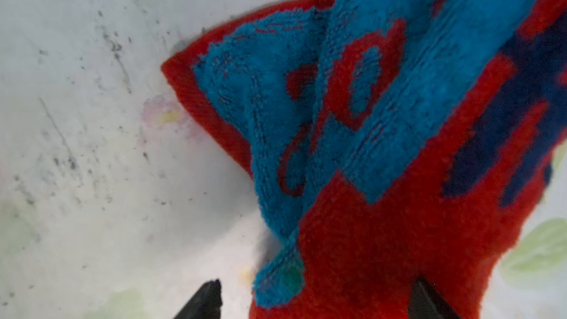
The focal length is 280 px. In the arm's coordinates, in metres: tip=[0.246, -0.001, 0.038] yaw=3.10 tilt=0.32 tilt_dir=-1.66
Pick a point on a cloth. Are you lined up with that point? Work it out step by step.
Cloth: at (394, 99)
Spot straight below the gripper: (309, 292)
Gap right in the picture ~ 0.023 m
Gap up in the picture ~ 0.061 m
Picture right, in the arm's axes = (cos(yaw), sin(yaw)) = (cos(3.10), sin(3.10)) = (-0.999, 0.042)
Picture up, in the arm's axes = (-sin(yaw), cos(yaw)) = (-0.042, -0.999)
Move = gap right * picture right + gap up * picture up = 0.023 * (-0.999, 0.042) + 0.061 * (-0.042, -0.999) = (-0.026, -0.060) m
Goal = tip + move = (0.246, -0.001) + (-0.026, -0.060) = (0.220, -0.061) m
Distance to move = sqrt((-0.026)**2 + (-0.060)**2) = 0.065 m
Lined up (within 0.02 m)? 0.065 >= 0.02, so no
